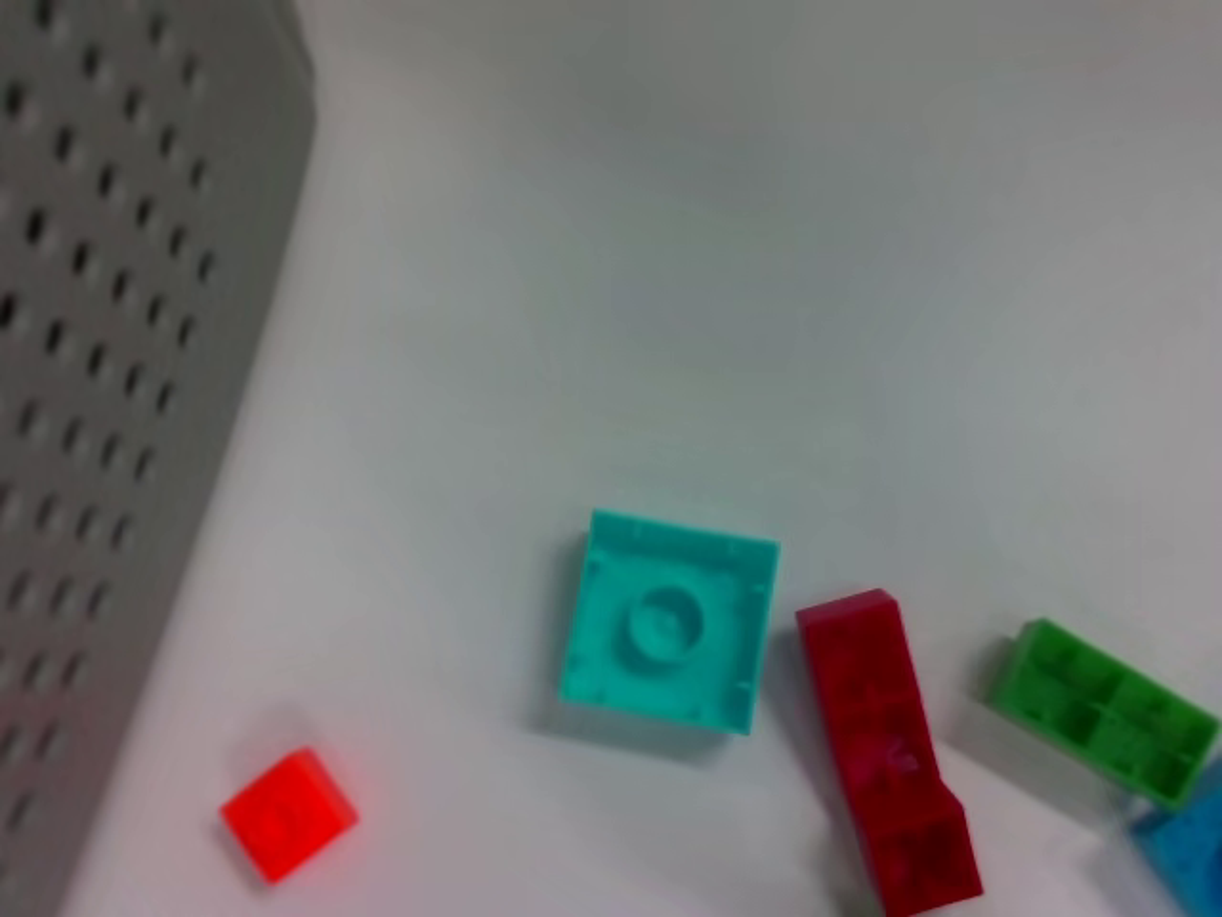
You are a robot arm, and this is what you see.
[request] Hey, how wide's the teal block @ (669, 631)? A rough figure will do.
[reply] 3 centimetres.
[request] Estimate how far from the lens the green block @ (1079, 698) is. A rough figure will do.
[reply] 19 centimetres.
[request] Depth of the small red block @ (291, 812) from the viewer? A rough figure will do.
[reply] 19 centimetres.
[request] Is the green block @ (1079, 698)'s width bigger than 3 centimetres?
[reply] No.
